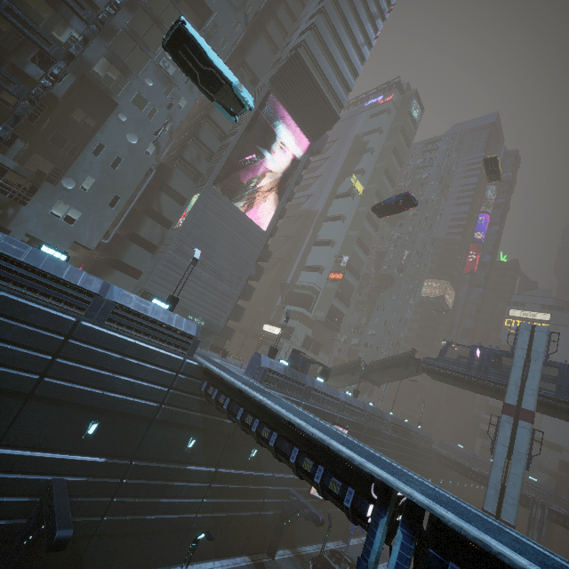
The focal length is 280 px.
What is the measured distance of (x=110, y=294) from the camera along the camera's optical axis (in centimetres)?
1512

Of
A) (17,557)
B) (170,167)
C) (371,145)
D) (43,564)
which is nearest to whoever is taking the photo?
(17,557)

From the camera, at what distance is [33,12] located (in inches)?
816

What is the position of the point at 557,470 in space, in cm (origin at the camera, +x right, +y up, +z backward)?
(6324, -4309, -6581)

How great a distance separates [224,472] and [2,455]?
488 inches

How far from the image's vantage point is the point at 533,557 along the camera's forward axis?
7.37m

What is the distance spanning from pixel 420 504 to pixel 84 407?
15.1 meters

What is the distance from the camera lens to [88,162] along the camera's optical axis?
2352 cm

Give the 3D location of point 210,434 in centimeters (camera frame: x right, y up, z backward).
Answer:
(-497, -1003, -1905)

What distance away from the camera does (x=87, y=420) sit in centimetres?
1431

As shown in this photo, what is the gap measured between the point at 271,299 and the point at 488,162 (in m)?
41.4

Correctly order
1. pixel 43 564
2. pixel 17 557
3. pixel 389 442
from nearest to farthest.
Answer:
pixel 17 557, pixel 43 564, pixel 389 442

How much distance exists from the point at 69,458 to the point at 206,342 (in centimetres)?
1709

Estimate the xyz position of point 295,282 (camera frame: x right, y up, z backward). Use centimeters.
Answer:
(222, 44, -5684)

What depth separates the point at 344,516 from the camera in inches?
1202

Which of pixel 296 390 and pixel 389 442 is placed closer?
pixel 296 390

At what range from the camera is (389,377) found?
3838 cm

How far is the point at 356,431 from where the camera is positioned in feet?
101

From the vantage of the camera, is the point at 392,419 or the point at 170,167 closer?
the point at 170,167

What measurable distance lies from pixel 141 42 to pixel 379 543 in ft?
122

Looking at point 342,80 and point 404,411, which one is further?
point 404,411

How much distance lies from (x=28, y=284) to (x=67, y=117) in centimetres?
2182

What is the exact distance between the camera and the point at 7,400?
12289 mm
